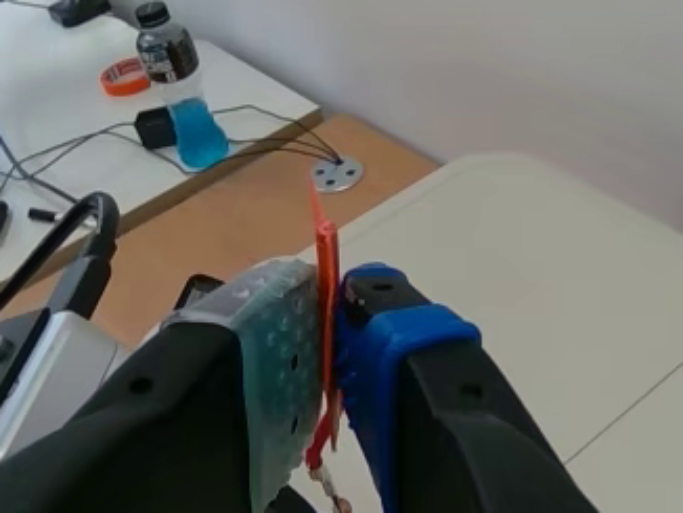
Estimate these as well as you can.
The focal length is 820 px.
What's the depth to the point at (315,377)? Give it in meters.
0.128 m.
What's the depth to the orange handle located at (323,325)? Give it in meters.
0.129 m.
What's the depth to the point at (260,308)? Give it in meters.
0.111 m.
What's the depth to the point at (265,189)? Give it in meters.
1.094 m.
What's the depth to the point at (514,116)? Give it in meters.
0.887 m.
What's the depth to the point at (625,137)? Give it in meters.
0.763 m.
